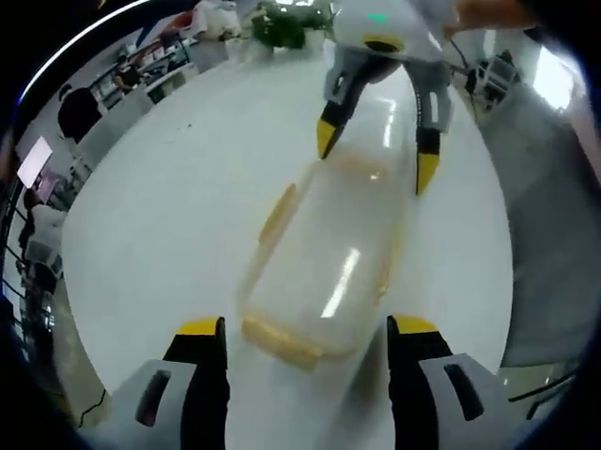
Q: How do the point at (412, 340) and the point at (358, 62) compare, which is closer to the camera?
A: Closer: the point at (412, 340)
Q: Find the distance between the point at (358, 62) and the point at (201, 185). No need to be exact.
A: Estimated: 231 mm.
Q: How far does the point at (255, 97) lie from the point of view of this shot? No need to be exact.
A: About 360 mm from the camera.
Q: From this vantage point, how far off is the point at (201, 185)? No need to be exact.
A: Estimated at 234 mm.
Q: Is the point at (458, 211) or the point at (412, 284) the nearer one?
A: Should be the point at (412, 284).
